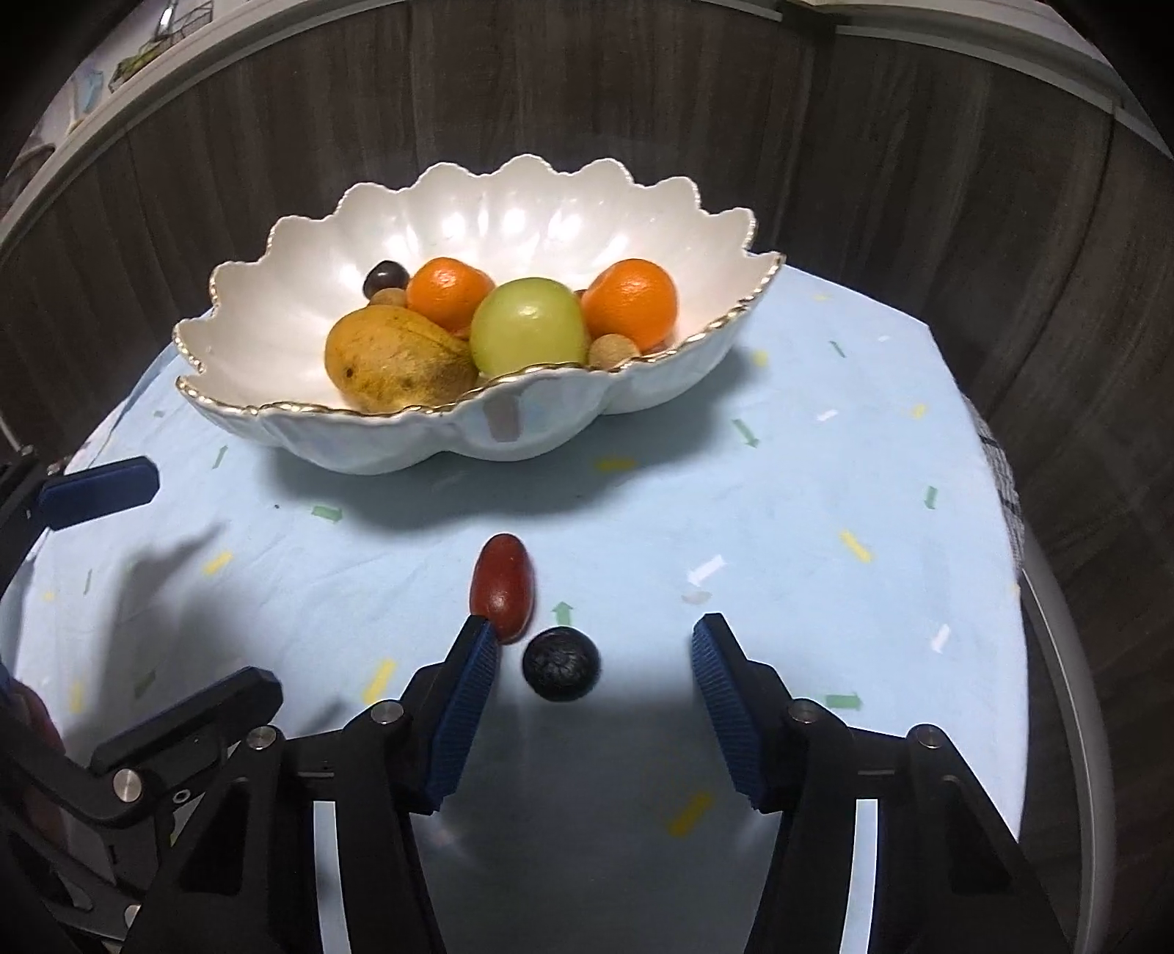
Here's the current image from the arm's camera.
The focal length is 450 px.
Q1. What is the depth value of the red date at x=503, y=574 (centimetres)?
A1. Depth: 12.8 centimetres.

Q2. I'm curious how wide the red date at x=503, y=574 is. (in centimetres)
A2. Probably around 1.9 centimetres.

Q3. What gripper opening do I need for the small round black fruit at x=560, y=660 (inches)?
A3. My estimate is 0.8 inches.

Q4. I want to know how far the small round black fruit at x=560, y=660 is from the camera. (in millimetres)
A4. 116 millimetres or so.

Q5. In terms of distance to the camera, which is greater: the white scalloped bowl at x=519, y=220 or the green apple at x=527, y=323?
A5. The white scalloped bowl is further.

